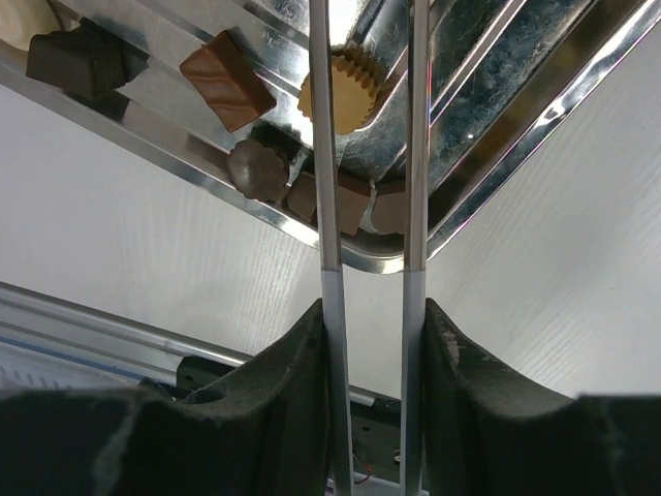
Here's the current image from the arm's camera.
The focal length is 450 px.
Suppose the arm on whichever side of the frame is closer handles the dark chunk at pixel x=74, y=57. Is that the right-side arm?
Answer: No.
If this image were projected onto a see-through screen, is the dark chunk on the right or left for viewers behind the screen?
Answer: Right.
